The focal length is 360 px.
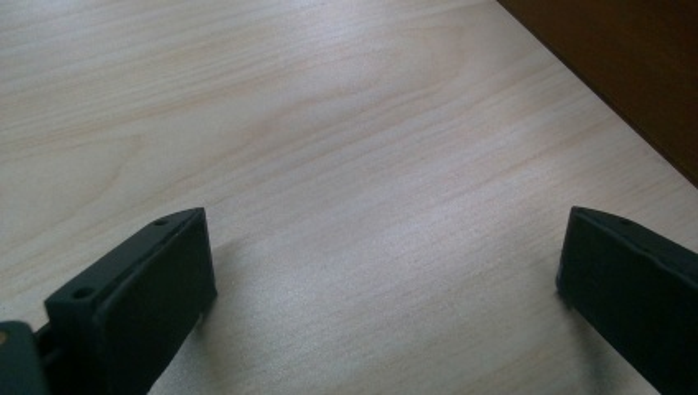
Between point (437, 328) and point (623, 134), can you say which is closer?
point (437, 328)

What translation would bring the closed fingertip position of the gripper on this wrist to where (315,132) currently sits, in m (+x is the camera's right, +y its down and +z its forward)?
(-0.021, -0.030, 0.010)

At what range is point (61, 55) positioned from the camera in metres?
0.139

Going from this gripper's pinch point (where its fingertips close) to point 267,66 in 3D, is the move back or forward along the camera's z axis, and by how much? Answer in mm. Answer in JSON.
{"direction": "forward", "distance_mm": 23}

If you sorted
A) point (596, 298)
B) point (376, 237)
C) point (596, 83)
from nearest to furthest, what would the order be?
1. point (596, 298)
2. point (376, 237)
3. point (596, 83)

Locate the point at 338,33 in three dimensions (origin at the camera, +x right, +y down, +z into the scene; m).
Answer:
(-0.004, -0.067, 0.144)

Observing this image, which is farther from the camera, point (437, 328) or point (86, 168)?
point (86, 168)

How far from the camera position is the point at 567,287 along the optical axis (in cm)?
9.0

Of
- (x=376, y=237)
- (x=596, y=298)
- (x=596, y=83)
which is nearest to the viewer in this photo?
(x=596, y=298)

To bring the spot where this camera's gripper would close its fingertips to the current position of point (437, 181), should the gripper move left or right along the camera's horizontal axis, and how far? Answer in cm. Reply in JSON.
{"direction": "right", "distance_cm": 1.9}

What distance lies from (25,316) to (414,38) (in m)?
0.157

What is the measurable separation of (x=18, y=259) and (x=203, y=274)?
0.066m

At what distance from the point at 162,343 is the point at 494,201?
9.6 centimetres

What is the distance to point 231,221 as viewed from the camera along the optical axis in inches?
4.29

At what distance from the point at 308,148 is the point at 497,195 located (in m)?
0.063

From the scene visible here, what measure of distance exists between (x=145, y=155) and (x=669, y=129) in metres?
0.170

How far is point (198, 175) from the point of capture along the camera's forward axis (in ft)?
0.380

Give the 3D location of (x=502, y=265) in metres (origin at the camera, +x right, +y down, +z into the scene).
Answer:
(0.044, 0.020, 0.103)

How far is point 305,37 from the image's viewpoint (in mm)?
143

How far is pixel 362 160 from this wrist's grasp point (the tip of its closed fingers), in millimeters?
21

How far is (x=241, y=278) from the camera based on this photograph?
3.99 inches

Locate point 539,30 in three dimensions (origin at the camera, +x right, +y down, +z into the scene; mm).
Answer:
(76, -67, 141)

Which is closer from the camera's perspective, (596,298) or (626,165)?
(596,298)

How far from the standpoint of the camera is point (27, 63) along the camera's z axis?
0.138 metres

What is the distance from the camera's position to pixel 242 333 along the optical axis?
0.312 ft

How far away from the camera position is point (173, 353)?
71mm
